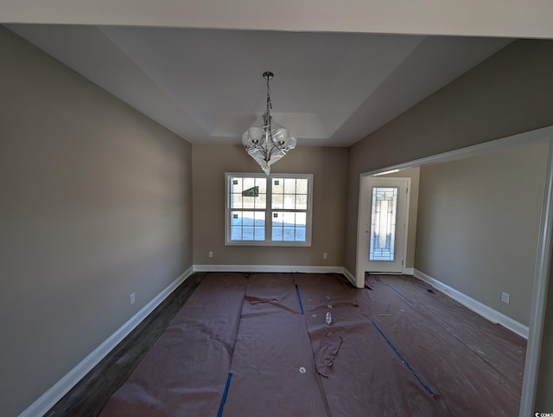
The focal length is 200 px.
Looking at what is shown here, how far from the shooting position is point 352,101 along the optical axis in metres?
2.16

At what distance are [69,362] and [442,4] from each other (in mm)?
3090

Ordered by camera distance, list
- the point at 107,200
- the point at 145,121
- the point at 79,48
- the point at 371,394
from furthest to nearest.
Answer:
the point at 145,121 > the point at 107,200 > the point at 371,394 > the point at 79,48

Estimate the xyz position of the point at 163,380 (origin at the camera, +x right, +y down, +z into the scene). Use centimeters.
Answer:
(-95, 145, 169)

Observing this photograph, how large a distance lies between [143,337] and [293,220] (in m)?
2.88

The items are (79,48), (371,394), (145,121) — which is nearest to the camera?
(79,48)

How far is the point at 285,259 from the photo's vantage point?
411 centimetres

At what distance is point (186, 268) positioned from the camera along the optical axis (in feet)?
12.4

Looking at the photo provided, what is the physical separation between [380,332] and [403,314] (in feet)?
2.05

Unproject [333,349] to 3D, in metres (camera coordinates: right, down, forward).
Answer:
(0.59, 1.46, 2.07)

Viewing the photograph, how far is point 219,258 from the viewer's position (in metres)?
4.06

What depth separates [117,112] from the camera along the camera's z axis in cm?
204

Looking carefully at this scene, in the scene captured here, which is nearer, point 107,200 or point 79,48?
point 79,48

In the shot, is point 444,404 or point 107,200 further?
point 107,200

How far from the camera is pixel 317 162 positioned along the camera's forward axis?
157 inches

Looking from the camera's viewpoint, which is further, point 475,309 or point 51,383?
point 475,309

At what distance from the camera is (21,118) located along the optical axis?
128cm

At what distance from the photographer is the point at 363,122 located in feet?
8.55

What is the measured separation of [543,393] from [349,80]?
2.40m

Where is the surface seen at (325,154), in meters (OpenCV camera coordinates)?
(0.97, -1.08, 3.98)

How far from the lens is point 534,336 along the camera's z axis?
1.04 meters

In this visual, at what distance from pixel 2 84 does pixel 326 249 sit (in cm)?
425

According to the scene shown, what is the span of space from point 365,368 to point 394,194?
3.17 metres
